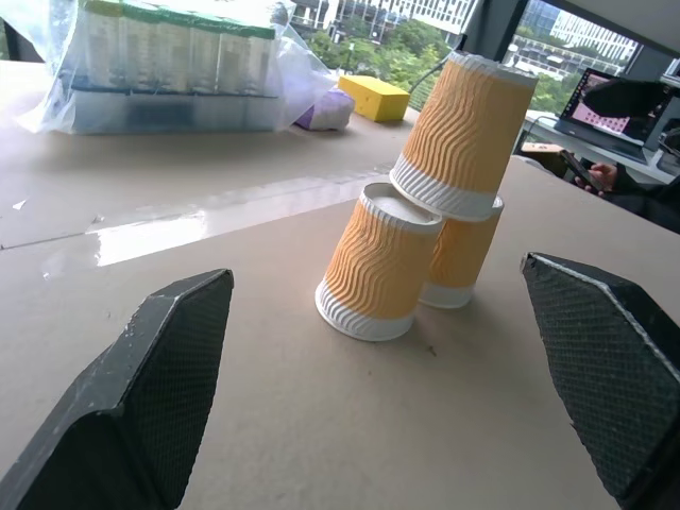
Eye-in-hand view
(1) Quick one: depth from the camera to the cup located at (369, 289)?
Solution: 10.0 inches
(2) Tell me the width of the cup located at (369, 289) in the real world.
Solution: 2.2 inches
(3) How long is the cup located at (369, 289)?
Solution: 3.5 inches
